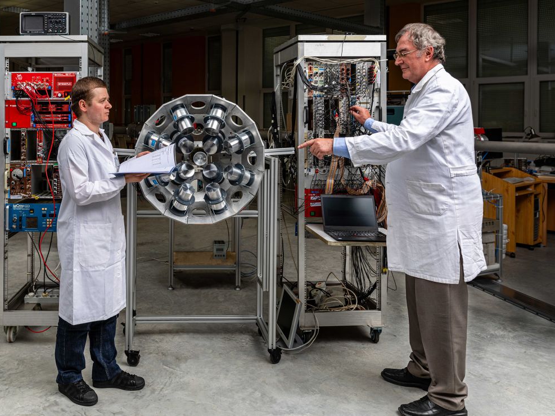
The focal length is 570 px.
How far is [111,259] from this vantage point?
8.10ft

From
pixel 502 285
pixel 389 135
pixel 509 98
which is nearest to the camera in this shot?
pixel 389 135

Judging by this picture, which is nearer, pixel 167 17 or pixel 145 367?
pixel 145 367

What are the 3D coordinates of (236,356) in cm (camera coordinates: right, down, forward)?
(-22, 80, 307)

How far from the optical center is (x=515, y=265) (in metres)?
5.19

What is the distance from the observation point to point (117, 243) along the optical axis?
8.21ft

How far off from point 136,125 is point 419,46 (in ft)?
29.7

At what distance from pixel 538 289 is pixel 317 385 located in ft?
8.33

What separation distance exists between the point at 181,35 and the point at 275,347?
11.5 m

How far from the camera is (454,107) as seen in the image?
90.1 inches

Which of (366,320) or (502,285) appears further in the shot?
(502,285)

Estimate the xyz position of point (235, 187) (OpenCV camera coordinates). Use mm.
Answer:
(-211, -102, 2826)

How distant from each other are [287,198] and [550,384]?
1.76 metres

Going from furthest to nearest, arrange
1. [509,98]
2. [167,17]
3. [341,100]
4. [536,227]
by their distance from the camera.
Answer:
[509,98], [167,17], [536,227], [341,100]

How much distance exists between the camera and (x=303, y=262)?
127 inches

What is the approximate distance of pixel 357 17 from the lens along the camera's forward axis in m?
10.8

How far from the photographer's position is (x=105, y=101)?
2511 millimetres

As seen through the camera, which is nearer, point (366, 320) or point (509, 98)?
point (366, 320)

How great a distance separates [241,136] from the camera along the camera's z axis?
277cm

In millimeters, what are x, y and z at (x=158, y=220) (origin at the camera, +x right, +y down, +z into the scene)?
(-1614, 172, 7690)

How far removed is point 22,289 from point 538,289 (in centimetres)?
377

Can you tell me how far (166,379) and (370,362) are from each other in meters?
1.07

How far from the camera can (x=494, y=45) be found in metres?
9.23
